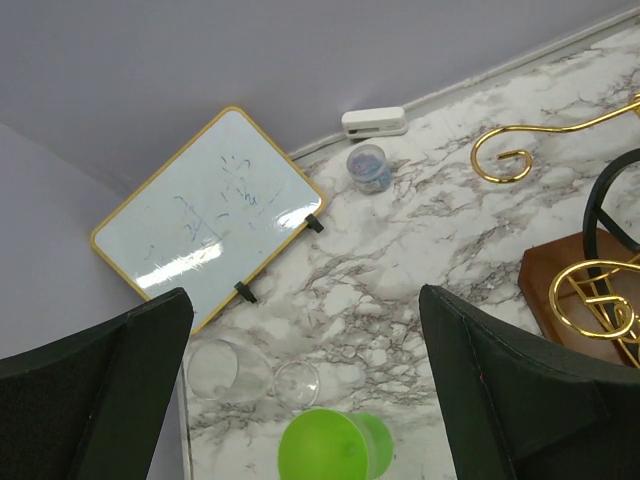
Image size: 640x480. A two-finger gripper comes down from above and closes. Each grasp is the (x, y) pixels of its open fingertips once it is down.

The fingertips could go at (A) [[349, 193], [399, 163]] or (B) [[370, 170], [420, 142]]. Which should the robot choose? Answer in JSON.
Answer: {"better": "A", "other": "finger_hits_object"}

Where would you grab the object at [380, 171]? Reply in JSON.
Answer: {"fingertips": [[345, 180], [394, 161]]}

